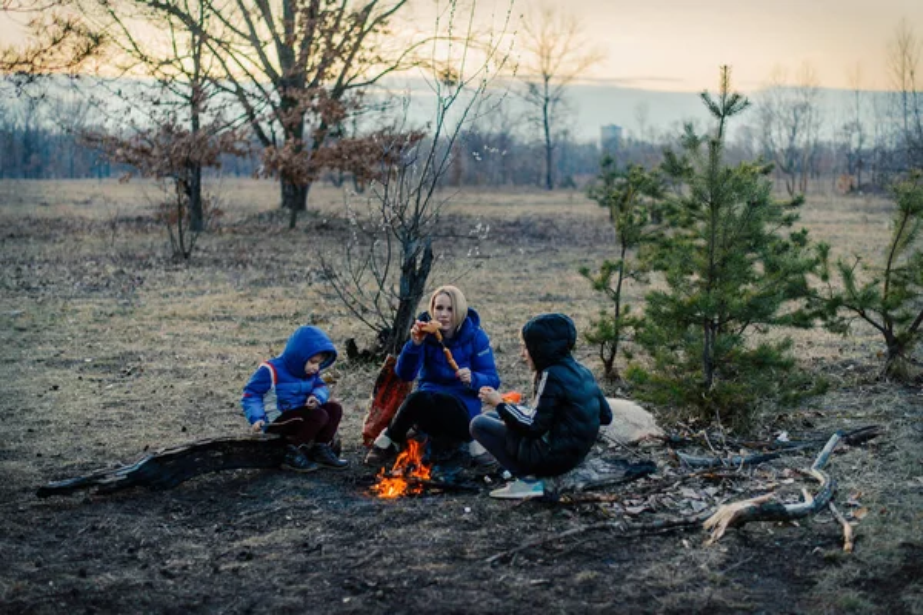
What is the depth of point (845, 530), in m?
4.609
